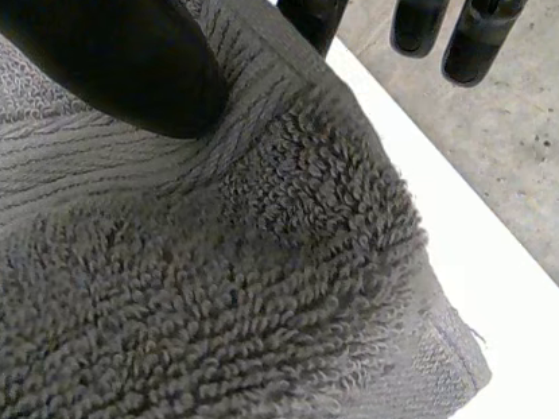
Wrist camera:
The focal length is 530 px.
1. need distance the spot at (376, 81) to the spot at (496, 356)
[cm] Roughly is fine. Answer in a sentence.
The 3D distance between the spot at (376, 81) and the spot at (496, 356) comes to 33 centimetres.
2. I'm trying to tell which is farther from the camera, the spot at (504, 77) or the spot at (501, 364). Answer in a sentence.
Of the spot at (504, 77) and the spot at (501, 364), the camera is farther from the spot at (504, 77).
3. Can you tell how far the spot at (445, 94) is from the camera, in cm? Roughly is fine. Answer in a sentence.
The spot at (445, 94) has a depth from the camera of 54 centimetres.
4. what depth is the spot at (501, 62) at
[cm] Roughly is fine. Answer in a sentence.
The spot at (501, 62) appears at a camera distance of 50 centimetres.
5. What's the distance from my viewpoint to the spot at (496, 356), in cm? Roughly is fine. Answer in a sentence.
The z-distance from the camera to the spot at (496, 356) is 35 centimetres.
6. Which object lies further away from the lens, the spot at (376, 81) or the spot at (517, 271)? Answer in a sentence.
Measured from the camera, the farther of the spot at (376, 81) and the spot at (517, 271) is the spot at (376, 81).
